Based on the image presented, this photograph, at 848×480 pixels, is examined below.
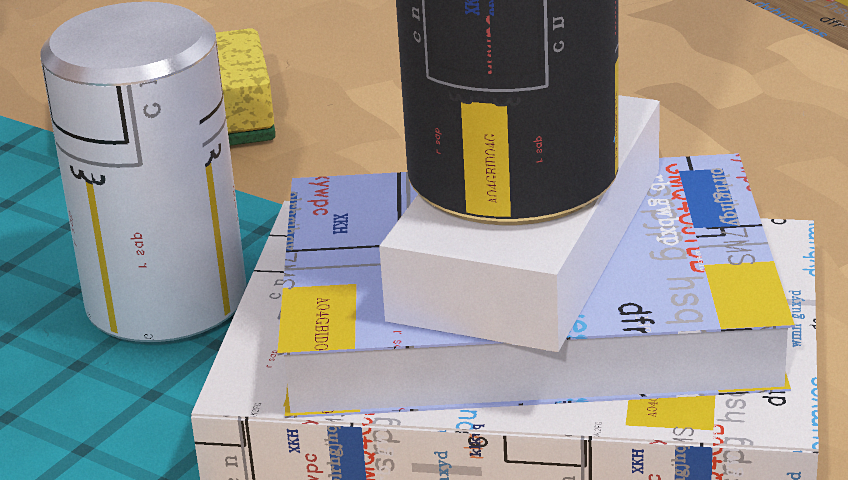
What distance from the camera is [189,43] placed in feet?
2.306

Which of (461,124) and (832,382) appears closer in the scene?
(461,124)

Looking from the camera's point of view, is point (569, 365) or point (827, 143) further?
point (827, 143)

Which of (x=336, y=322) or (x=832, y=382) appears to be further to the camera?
(x=832, y=382)

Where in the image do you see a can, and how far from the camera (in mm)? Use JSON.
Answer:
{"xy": [146, 170], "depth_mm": 706}

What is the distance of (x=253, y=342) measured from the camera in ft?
2.279

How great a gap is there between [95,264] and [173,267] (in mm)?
31

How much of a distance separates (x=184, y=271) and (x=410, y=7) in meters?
0.173

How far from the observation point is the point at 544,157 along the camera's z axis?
2.044ft

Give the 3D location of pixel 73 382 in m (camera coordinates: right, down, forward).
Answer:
(-0.136, 0.055, 0.733)

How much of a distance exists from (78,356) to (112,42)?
0.420 feet

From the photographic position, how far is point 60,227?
32.83 inches

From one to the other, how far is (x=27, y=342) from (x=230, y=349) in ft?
0.363

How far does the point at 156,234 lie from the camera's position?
72.1 centimetres

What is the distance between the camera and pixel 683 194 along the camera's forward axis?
28.12 inches

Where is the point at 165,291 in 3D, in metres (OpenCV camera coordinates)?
(-0.100, 0.020, 0.735)

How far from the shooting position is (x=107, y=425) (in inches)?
27.90

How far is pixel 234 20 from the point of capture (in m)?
1.012
